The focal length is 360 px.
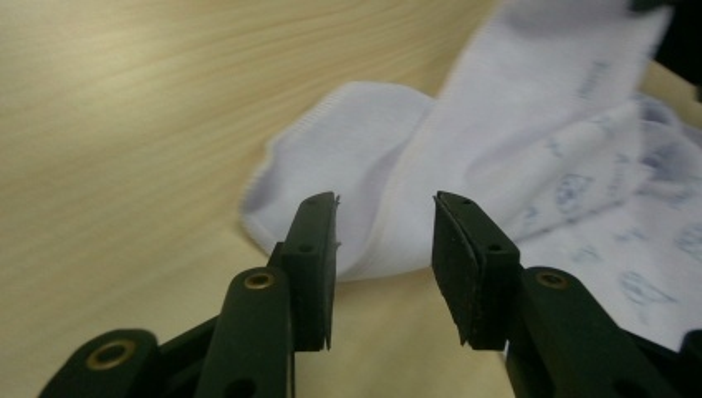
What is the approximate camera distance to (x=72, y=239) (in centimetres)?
13.0

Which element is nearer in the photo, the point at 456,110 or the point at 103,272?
the point at 103,272

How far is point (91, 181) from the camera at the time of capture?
0.144 metres

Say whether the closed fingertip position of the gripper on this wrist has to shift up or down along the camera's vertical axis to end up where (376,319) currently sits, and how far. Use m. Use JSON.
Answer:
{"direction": "down", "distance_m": 0.043}

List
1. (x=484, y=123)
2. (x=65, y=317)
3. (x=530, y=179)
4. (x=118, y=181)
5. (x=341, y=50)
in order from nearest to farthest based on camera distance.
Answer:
(x=65, y=317) → (x=118, y=181) → (x=530, y=179) → (x=484, y=123) → (x=341, y=50)

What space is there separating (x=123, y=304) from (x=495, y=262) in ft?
0.400

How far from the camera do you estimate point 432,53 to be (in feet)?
0.930

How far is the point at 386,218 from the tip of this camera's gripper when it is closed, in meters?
0.015

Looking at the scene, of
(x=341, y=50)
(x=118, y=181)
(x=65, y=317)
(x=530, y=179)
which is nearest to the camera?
(x=65, y=317)

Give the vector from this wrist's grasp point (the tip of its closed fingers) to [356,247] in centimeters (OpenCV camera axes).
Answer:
(-0.8, 1.3, 3.3)

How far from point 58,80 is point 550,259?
10.13 inches

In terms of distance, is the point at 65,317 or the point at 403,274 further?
the point at 403,274

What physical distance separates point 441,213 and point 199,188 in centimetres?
11.1

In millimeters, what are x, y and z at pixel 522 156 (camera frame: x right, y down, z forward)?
(85, -20, 175)

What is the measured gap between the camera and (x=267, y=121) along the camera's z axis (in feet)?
0.626

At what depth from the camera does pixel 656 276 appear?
20.2 centimetres

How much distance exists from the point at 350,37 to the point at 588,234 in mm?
202

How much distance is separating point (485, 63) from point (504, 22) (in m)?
0.037

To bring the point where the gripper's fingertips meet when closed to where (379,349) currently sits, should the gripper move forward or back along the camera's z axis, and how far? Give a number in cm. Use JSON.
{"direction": "forward", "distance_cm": 2.9}

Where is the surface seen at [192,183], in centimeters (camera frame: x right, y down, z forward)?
(-6.9, -0.7, 15.7)

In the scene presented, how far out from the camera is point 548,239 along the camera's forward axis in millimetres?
194

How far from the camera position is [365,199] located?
173 millimetres

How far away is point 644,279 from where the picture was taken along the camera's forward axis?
0.652 ft

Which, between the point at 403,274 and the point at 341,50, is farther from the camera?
the point at 341,50

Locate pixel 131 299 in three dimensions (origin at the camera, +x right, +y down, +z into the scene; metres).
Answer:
(-0.076, 0.035, 0.125)

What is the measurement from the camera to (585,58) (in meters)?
0.223

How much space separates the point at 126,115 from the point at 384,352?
0.157 metres
